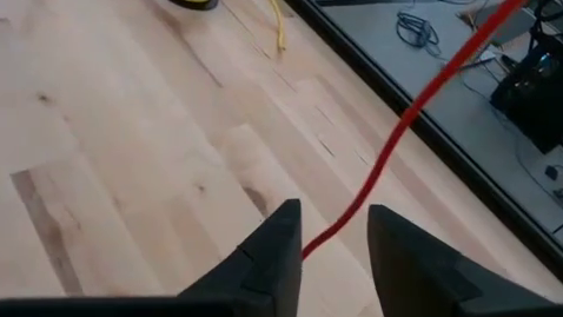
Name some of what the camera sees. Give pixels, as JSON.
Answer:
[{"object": "red cord", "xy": [410, 112]}]

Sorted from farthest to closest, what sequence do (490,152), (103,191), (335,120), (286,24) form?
(490,152) → (286,24) → (335,120) → (103,191)

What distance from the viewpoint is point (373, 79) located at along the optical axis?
45.1 cm

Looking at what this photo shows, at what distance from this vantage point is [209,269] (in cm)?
25.0

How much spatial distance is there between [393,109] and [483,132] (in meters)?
1.824

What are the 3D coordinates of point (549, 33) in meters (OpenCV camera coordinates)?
(1.499, -0.698, 2.030)

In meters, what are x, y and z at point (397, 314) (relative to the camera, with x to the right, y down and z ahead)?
(0.025, 0.034, 0.082)

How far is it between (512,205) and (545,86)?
2089 mm

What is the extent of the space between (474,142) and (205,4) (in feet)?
5.949

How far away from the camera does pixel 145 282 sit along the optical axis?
0.762 ft

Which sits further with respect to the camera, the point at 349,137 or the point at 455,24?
the point at 455,24

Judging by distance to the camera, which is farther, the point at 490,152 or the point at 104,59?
the point at 490,152

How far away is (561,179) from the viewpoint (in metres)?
1.960

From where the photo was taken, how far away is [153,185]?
0.900 feet

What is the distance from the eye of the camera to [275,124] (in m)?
0.356

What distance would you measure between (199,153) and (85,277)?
11.9 cm

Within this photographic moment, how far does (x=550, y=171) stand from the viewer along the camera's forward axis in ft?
6.510

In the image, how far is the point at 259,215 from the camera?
289 mm
